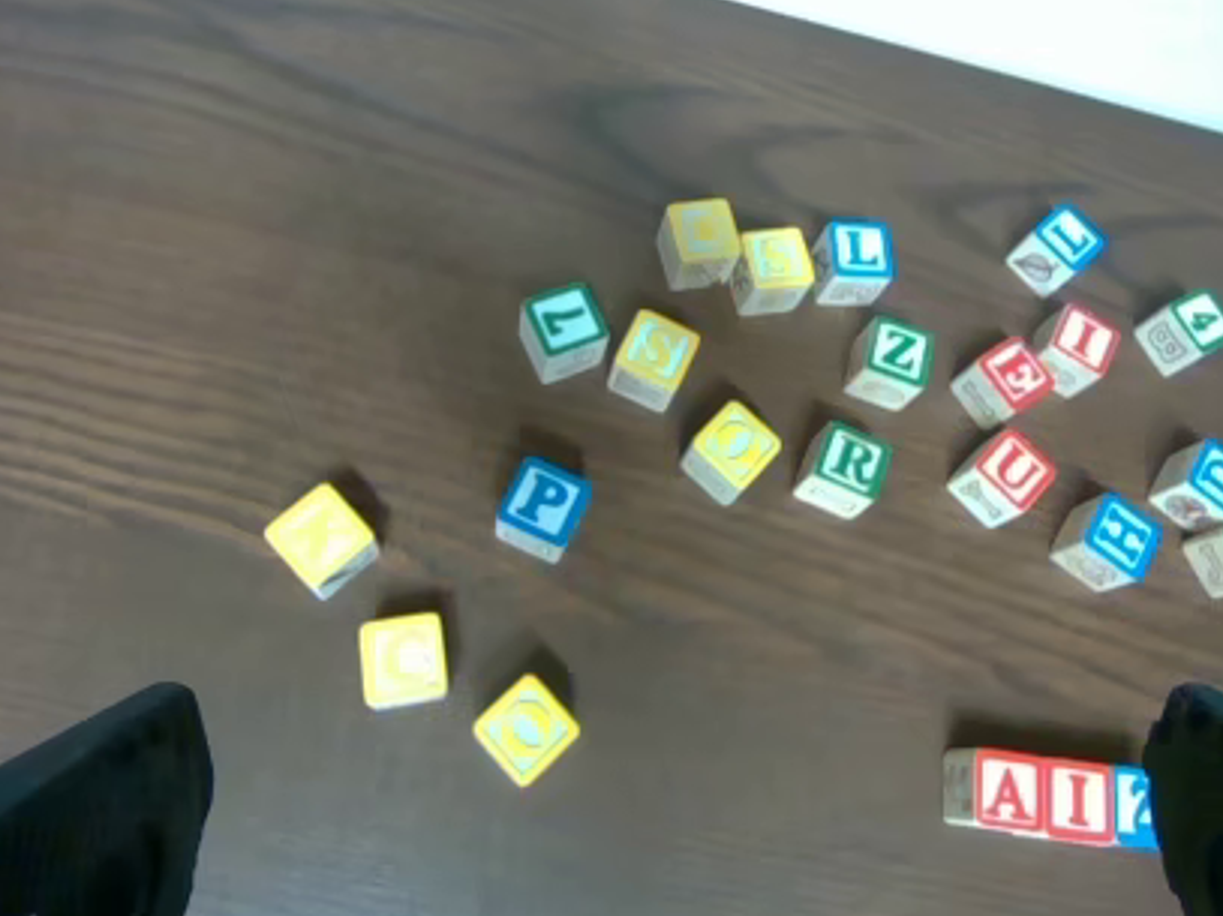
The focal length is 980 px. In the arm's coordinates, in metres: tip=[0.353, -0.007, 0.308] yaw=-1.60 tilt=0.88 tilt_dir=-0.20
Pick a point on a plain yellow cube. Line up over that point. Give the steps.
Plain yellow cube: pixel (401, 641)
Going straight down, the gripper lands at: (499, 793)
Offset right in the picture ≈ -0.042 m
Offset up in the picture ≈ 0.052 m
Picture right, in the arm's axes = (cos(yaw), sin(yaw)) = (cos(-1.60), sin(-1.60)) = (-0.029, -1.000)
Picture up, in the arm's axes = (-sin(yaw), cos(yaw)) = (1.000, -0.029)
Move = offset right × picture right + offset up × picture up = -0.042 × (-0.029, -1.000) + 0.052 × (1.000, -0.029) = (0.053, 0.040) m
Goal = tip + move = (0.353, -0.007) + (0.053, 0.040) = (0.406, 0.033) m
Length of the move = √(0.053² + 0.040²) = 0.066 m
Lined up already (within 0.02 m)? 0.066 ≥ 0.02, so no
